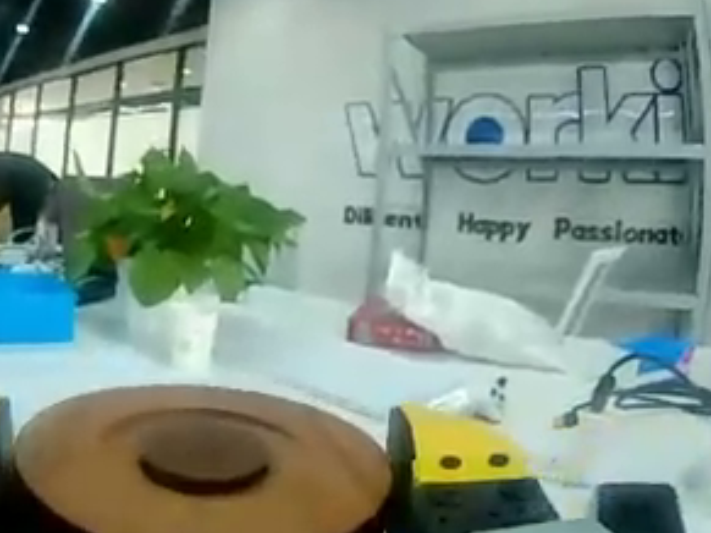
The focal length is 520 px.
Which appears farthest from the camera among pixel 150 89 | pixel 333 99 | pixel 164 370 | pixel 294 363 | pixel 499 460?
pixel 150 89

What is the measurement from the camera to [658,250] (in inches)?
91.04

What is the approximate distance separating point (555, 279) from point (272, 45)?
2369 mm

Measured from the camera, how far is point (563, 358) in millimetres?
810

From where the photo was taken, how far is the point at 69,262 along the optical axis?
759mm

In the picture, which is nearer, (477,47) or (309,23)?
(477,47)

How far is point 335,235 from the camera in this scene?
318.2cm

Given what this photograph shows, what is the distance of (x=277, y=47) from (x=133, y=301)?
2980mm

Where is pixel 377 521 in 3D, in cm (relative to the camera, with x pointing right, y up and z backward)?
(0.6, -4.3, -8.1)

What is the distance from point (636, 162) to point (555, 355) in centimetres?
197.0

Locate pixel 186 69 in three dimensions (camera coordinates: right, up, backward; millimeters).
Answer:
(-1514, 1798, -4350)

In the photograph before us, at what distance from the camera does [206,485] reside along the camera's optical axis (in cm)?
7.9

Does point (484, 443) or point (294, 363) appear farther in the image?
point (294, 363)

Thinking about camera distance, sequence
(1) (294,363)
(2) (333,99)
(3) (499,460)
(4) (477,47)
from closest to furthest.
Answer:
(3) (499,460)
(1) (294,363)
(4) (477,47)
(2) (333,99)

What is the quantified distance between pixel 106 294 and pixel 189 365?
39.8 cm

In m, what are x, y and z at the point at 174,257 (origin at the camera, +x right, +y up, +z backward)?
(-0.259, 0.009, -0.724)

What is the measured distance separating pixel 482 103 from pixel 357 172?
0.854 metres

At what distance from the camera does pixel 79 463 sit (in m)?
0.077

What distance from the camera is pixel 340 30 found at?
10.127 ft

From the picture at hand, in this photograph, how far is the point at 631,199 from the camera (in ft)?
7.758

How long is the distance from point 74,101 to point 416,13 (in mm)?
4236

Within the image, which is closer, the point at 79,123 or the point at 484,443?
the point at 484,443

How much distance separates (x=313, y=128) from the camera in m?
3.223
